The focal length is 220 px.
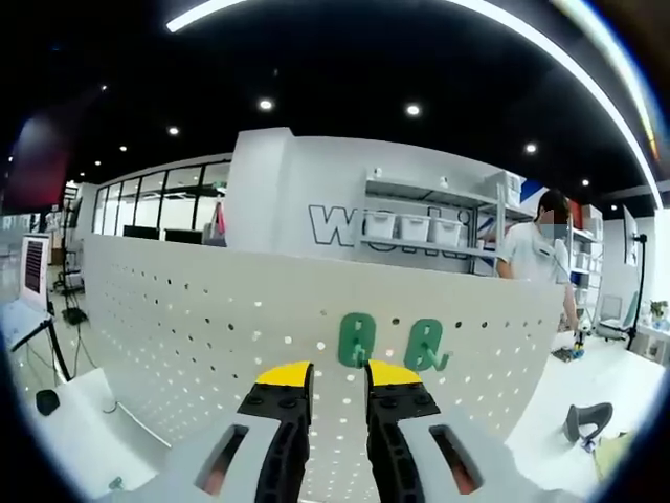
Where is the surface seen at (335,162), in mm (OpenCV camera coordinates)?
(-38, -1201, 2592)

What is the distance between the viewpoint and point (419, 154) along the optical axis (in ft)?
8.313

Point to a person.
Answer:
[534,257]

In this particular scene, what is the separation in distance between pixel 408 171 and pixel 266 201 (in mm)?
1779

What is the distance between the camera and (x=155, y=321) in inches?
6.88

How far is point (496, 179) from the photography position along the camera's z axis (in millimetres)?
2109

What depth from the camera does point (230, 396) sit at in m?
0.170

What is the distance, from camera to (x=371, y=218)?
6.796ft

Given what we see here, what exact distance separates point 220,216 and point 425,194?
2353mm

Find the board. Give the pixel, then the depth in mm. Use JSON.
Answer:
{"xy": [209, 325], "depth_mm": 167}

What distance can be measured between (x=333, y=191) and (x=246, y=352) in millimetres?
2593

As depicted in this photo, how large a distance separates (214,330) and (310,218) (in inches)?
99.35

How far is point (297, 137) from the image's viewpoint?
2.615 metres

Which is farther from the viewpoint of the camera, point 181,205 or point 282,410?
point 181,205

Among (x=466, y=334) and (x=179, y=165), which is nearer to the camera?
(x=466, y=334)

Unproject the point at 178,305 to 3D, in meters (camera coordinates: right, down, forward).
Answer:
(-0.154, 0.045, 0.169)

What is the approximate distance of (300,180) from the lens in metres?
2.616

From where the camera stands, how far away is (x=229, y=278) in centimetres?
16.2

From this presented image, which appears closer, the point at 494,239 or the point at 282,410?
the point at 282,410
